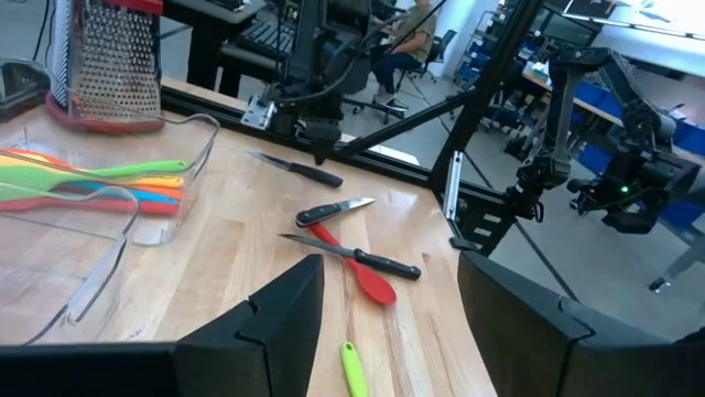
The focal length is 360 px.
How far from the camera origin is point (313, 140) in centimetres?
58.9

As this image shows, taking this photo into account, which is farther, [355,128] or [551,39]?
[551,39]

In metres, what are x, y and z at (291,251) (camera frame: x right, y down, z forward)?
(-0.085, 0.066, 0.477)

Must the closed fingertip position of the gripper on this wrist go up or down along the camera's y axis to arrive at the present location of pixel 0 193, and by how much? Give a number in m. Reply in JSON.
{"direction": "up", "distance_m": 0.028}

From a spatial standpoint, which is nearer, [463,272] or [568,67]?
[463,272]

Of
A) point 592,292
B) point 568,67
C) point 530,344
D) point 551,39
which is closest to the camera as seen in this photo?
point 530,344

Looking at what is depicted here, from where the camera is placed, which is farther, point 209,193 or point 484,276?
point 209,193

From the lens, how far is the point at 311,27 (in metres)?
0.504

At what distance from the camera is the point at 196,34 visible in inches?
37.14

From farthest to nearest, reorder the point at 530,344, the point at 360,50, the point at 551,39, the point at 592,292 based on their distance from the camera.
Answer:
1. the point at 551,39
2. the point at 592,292
3. the point at 360,50
4. the point at 530,344

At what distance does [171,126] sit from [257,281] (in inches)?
14.94

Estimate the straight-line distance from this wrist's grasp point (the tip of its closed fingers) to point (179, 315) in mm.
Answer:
308

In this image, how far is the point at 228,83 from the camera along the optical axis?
3.392 feet

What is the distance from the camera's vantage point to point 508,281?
82 millimetres

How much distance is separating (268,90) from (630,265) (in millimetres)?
3610

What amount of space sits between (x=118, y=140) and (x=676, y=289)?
161.74 inches

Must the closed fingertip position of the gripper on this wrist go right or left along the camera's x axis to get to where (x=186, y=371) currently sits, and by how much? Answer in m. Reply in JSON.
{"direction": "left", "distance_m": 0.028}

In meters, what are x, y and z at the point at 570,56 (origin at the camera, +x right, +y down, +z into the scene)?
(0.424, -0.287, 0.697)

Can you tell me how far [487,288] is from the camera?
85 mm

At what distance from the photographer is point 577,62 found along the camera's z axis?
688 millimetres

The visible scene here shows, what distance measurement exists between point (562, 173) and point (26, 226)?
3.036 ft

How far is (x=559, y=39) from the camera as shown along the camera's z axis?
16.780 feet

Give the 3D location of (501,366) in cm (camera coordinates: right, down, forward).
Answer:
(3.3, 3.7, 8.0)

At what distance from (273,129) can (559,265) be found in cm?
262.0

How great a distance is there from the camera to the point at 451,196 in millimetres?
749

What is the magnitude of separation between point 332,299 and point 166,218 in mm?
229

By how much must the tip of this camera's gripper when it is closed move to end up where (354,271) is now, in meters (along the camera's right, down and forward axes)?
(-0.012, 0.075, 0.377)
